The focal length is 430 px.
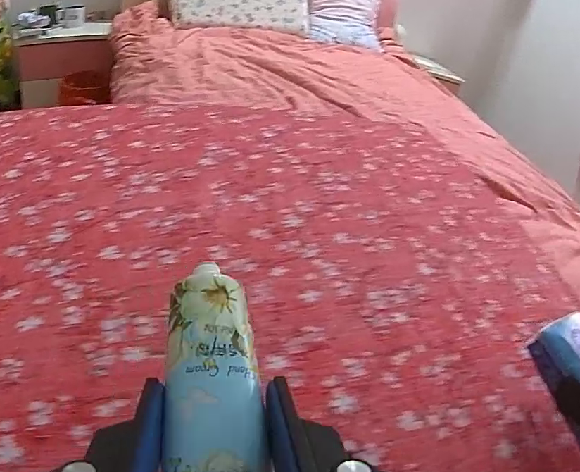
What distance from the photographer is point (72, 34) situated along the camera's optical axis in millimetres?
1525

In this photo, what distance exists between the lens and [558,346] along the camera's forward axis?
19.0 cm

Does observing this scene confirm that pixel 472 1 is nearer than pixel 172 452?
No

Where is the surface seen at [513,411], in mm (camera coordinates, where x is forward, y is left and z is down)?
(210, -133, 94)

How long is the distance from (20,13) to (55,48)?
1.388ft

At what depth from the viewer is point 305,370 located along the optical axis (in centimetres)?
19.9

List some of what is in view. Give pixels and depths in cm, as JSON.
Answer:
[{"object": "nightstand", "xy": [61, 47], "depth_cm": 152.2}, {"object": "tissue pack", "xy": [573, 354], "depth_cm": 18.4}, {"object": "flowered hand cream tube", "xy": [212, 449], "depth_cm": 9.2}]

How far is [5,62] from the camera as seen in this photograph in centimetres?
156.6

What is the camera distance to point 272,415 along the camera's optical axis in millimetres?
103

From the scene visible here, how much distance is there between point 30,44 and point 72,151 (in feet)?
5.446

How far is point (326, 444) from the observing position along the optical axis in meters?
0.087

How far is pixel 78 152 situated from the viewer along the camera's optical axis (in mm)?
297

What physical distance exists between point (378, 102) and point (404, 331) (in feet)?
4.291

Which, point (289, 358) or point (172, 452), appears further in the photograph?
point (289, 358)

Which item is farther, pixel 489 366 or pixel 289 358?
pixel 489 366

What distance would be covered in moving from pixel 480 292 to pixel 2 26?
2.078 meters

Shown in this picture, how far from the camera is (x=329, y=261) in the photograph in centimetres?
26.7

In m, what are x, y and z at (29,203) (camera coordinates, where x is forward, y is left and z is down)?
(0.238, 0.163, -0.025)
